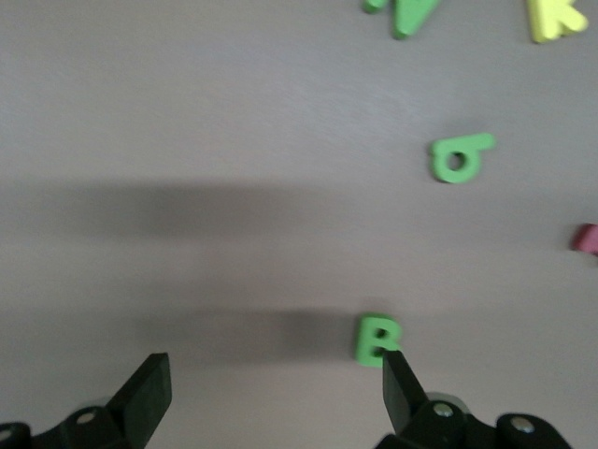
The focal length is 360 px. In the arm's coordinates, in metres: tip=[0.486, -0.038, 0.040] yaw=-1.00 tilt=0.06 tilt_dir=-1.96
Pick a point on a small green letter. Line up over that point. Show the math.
Small green letter: pixel (378, 334)
Spot straight below the gripper: (278, 314)
Error right in the picture: about 0.060 m
Error up in the picture: about -0.015 m
Picture right, in the arm's axes = (cos(yaw), sin(yaw)) = (cos(-1.00), sin(-1.00)) = (0.540, -0.841)
Picture up, in the arm's axes = (-sin(yaw), cos(yaw)) = (0.841, 0.540)
Move = error right * picture right + error up * picture up = 0.060 * (0.540, -0.841) + (-0.015) * (0.841, 0.540) = (0.020, -0.059) m
Goal = tip + move = (0.486, -0.038) + (0.020, -0.059) = (0.506, -0.097) m
Length of the move = sqrt(0.020^2 + (-0.059)^2) = 0.062 m
Lined up already (within 0.02 m)? 0.062 >= 0.02, so no
